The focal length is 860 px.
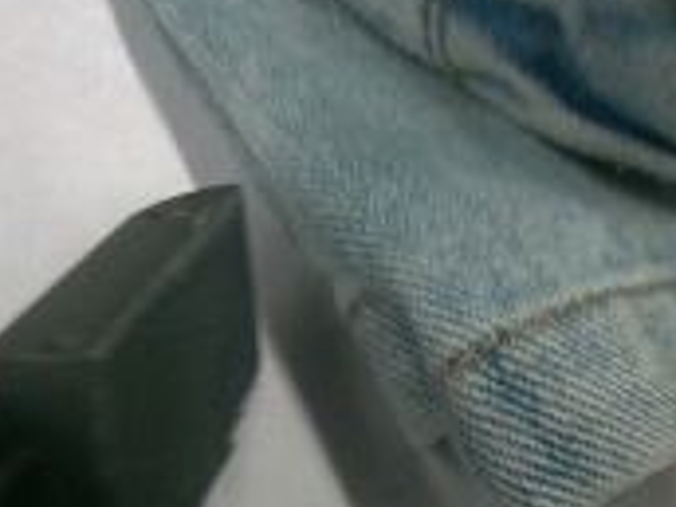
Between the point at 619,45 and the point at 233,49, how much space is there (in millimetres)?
44

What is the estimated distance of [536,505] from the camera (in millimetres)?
68

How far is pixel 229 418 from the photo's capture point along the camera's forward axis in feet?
0.283

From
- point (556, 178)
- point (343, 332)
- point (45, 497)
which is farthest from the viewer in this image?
point (343, 332)

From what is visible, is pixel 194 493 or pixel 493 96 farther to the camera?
pixel 493 96

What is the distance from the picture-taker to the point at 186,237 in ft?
0.266

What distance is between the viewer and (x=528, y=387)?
6.9cm

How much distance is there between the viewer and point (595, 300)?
7.3 cm

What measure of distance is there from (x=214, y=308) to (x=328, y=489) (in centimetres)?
3.1

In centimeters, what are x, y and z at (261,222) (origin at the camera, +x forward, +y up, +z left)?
(11.4, 0.4, 0.9)

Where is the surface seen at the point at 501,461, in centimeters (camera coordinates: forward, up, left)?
(6.9, -1.7, -1.3)

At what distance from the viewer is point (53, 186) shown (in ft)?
0.373

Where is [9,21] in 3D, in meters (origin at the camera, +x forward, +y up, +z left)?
(0.123, 0.031, 0.042)

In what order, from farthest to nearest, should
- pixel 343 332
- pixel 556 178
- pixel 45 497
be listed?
pixel 343 332 > pixel 556 178 > pixel 45 497

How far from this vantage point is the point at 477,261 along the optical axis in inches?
2.98

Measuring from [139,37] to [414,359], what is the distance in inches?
2.74

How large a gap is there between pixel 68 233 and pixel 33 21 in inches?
1.25

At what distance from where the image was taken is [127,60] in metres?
0.122

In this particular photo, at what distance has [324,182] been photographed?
0.087 meters

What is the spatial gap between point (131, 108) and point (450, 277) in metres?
0.061

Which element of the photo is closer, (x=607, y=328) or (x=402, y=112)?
(x=607, y=328)

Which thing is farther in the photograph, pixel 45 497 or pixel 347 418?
pixel 347 418

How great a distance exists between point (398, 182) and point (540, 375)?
0.025 metres
